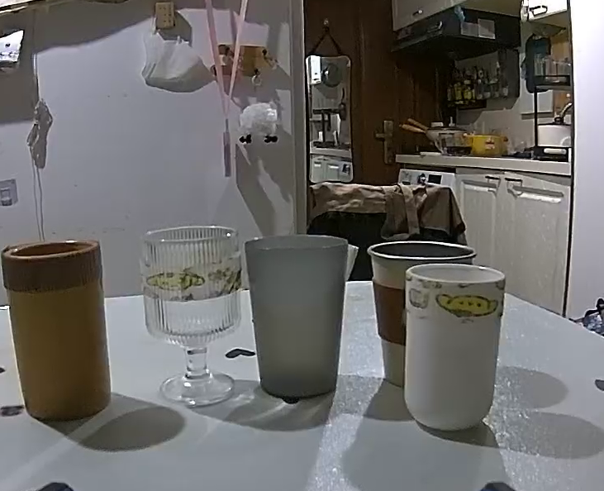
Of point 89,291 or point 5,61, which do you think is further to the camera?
point 5,61

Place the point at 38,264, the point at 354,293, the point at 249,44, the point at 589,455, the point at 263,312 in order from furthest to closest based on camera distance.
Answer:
the point at 249,44, the point at 354,293, the point at 263,312, the point at 38,264, the point at 589,455

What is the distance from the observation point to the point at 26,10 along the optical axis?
1193 mm

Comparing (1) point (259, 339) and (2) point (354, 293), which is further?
(2) point (354, 293)

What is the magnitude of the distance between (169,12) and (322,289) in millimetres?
1053

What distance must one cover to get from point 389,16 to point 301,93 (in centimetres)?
242.4

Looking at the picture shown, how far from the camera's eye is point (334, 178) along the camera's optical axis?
361.0 centimetres

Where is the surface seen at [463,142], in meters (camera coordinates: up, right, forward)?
(0.532, 0.807, 3.009)

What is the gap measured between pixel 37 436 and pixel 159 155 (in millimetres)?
1015

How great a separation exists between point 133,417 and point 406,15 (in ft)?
10.99

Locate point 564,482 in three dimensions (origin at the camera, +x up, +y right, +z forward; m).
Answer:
(-0.128, 0.150, 0.305)

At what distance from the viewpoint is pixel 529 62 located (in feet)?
9.47

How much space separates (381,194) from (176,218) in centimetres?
51.0

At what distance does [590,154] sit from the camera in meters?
1.87

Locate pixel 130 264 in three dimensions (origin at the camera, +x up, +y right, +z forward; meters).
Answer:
(-0.038, -0.381, 1.341)

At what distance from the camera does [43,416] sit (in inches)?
15.75

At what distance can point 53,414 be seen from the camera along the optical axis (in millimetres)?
399

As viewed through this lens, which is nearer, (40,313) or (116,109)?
(40,313)

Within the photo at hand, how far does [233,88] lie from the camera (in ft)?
4.35

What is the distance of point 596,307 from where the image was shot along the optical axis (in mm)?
1833

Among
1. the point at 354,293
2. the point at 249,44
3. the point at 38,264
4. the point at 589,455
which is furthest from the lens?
the point at 249,44

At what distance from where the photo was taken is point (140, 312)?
0.69 meters

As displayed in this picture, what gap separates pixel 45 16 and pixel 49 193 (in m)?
0.40
